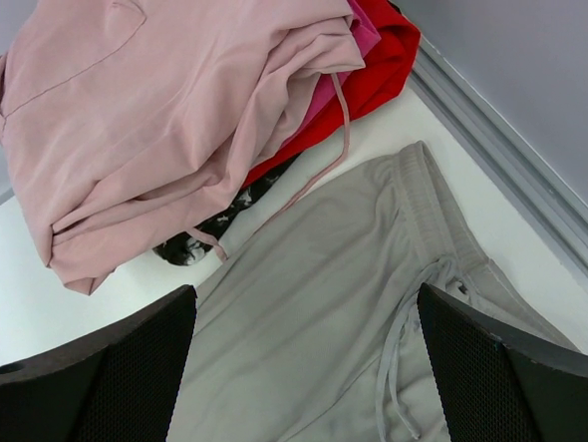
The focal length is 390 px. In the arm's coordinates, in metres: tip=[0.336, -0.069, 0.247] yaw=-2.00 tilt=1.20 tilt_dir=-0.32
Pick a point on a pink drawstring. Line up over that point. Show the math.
Pink drawstring: at (208, 239)
Going straight down, the gripper lands at: (373, 337)
Gap right in the image ~ -0.140 m
Gap up in the image ~ 0.087 m
Image right, in the arm's axes = (cos(yaw), sin(yaw)) = (cos(-2.00), sin(-2.00)) = (-0.416, -0.909)
Image up, in the arm's axes = (-sin(yaw), cos(yaw)) = (0.909, -0.416)
Move = gap right * image right + gap up * image up = -0.140 * (-0.416, -0.909) + 0.087 * (0.909, -0.416) = (0.137, 0.091) m
Goal = tip + move = (0.336, -0.069) + (0.137, 0.091) = (0.473, 0.022) m
Length of the move = sqrt(0.137**2 + 0.091**2) = 0.164 m
Already lined up (within 0.02 m)? 0.164 >= 0.02, so no
